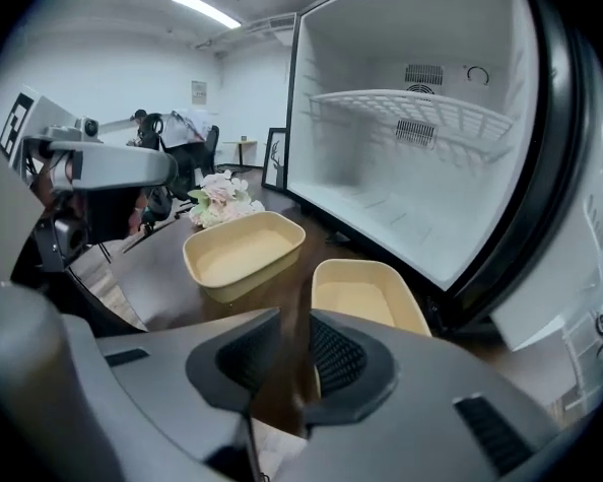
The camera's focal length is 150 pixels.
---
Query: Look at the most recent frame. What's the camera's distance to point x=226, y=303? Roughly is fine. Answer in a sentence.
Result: The depth is 17cm.
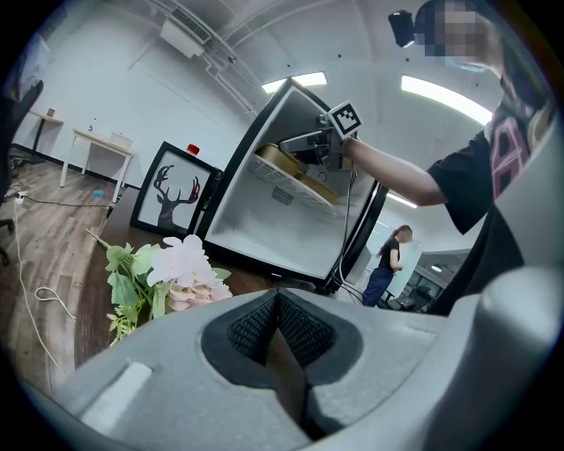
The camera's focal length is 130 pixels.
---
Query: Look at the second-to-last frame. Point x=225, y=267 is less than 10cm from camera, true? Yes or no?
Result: no
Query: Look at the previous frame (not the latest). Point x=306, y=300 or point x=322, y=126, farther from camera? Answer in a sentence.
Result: Point x=322, y=126 is farther.
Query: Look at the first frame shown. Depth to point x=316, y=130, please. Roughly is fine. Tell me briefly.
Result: About 32cm.
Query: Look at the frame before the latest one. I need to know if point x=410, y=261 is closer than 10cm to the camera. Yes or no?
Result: no
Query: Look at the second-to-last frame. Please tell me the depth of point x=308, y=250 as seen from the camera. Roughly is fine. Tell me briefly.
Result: Roughly 27cm from the viewpoint.
